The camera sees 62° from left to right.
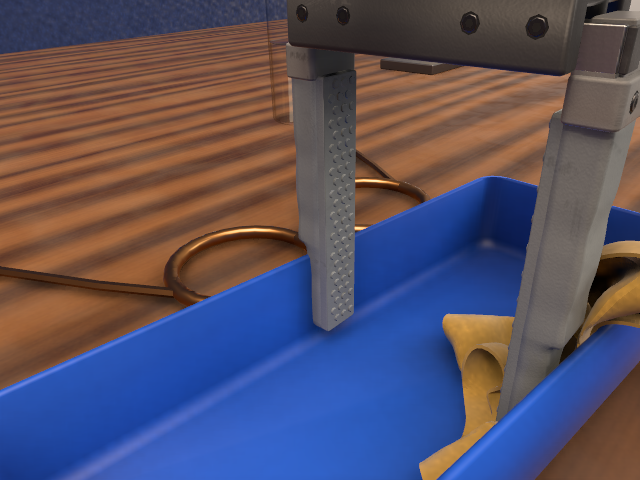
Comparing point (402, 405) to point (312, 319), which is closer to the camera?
point (402, 405)

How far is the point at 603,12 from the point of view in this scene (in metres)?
0.115

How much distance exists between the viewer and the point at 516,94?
614 millimetres

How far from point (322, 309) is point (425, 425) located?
0.193 feet

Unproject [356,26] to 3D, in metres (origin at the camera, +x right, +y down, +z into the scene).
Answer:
(0.010, -0.056, 0.138)

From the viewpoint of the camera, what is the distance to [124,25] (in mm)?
1239

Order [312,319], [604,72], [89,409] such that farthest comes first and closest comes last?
[312,319] → [89,409] → [604,72]

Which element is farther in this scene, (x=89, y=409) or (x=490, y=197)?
(x=490, y=197)

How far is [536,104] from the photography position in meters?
0.570

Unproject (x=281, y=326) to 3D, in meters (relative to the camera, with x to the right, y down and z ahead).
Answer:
(-0.015, 0.033, 0.205)

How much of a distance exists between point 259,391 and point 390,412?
4.8 cm

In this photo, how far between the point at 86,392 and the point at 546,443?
0.134 metres

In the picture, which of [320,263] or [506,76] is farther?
[506,76]

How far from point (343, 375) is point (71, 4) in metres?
1.223

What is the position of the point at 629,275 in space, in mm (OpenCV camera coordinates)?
(87, 10, 149)

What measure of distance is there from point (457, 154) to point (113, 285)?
29.0 cm

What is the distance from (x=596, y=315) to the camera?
14.6 centimetres

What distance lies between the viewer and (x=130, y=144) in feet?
1.571

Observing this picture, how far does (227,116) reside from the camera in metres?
0.558

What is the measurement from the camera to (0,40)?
1065mm

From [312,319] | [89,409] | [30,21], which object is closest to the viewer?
[89,409]

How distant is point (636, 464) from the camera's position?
166 millimetres

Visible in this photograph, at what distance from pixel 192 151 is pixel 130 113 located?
0.170 meters
